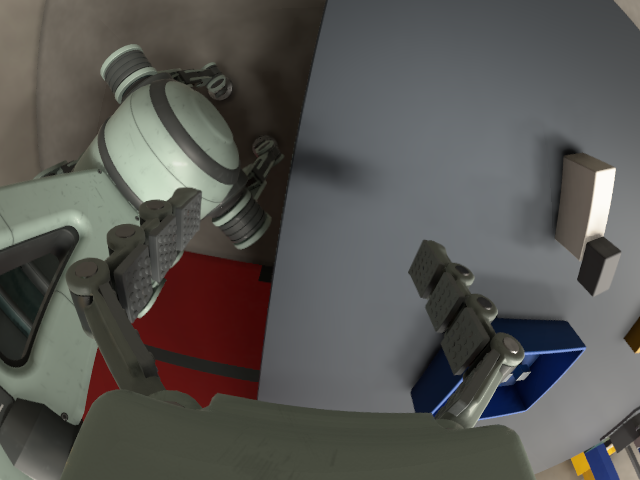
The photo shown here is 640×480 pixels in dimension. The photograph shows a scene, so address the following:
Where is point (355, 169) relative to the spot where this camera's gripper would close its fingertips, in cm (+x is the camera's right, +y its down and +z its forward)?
(3.3, -5.3, 8.3)

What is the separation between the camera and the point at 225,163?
1.417 feet

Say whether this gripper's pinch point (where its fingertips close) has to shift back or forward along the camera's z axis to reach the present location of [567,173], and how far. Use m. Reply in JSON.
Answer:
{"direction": "forward", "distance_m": 0.070}

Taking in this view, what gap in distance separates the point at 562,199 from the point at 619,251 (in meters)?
0.09

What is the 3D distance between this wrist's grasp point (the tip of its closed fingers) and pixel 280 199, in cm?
102.2

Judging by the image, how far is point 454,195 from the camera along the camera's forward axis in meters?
0.24

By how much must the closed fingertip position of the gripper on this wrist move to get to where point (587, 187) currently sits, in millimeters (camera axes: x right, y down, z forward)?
(254, -46, 44)

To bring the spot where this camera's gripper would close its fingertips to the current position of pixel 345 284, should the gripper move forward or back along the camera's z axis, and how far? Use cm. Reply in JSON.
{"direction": "forward", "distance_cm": 14.0}

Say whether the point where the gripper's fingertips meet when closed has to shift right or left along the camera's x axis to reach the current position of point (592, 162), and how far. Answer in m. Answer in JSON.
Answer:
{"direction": "right", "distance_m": 0.266}

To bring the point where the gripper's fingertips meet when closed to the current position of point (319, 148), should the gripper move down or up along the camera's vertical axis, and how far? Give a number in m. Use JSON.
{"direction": "up", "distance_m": 0.068}

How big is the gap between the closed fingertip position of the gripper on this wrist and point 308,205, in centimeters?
10.2

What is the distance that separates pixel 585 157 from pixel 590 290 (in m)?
0.14

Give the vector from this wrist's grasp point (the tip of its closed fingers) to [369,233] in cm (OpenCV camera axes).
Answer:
(4.8, -0.2, 11.2)

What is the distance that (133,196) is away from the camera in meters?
0.39

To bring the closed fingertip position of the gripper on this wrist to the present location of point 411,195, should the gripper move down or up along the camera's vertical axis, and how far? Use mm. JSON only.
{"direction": "up", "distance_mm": 35}

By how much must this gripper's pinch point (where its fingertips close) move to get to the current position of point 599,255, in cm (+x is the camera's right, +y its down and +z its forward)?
(27.2, 1.8, 4.4)

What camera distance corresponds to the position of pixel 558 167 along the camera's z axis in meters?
0.23

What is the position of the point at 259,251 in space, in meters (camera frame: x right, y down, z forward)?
(-0.262, 0.050, 1.265)

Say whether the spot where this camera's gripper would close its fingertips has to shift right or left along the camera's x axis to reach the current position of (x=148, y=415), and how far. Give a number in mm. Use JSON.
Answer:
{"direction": "left", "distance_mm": 21}

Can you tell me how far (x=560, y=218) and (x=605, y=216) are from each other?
55mm
